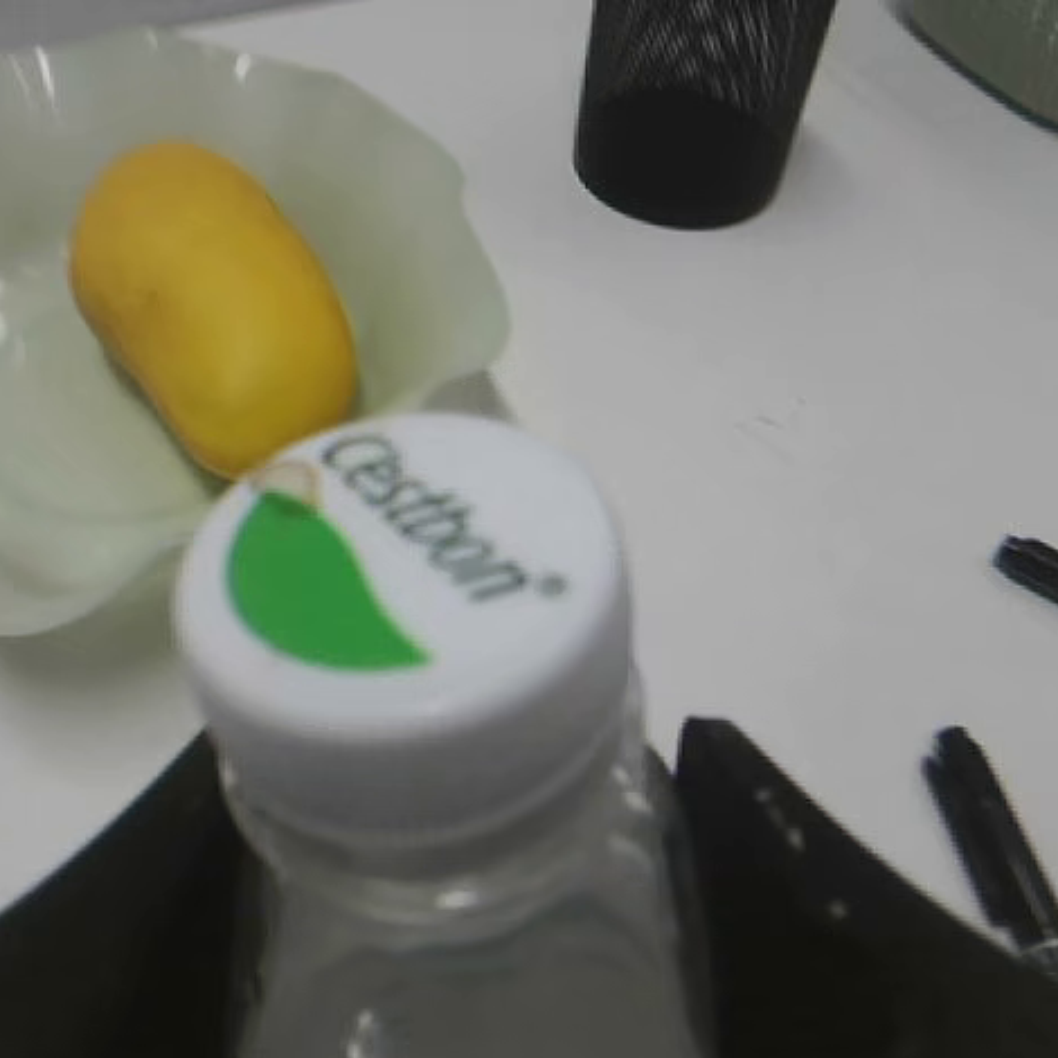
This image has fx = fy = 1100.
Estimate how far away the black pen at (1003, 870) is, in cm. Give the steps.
Physical size ≈ 1.5 cm
Endpoints: (972, 886), (1035, 855)
Size in pixels = √((1035 - 972)² + (886 - 855)²) = 70 px
Distance = focal length · physical size / size in pixels = 1100 · 1.5 / 70 = 23.6 cm
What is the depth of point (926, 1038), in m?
0.065
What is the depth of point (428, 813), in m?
0.075
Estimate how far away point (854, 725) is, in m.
0.272
